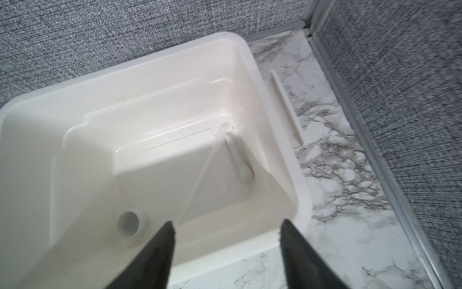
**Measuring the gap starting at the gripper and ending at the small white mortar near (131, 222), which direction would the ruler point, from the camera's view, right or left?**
Left

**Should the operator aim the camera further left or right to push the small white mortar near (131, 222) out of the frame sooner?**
Right

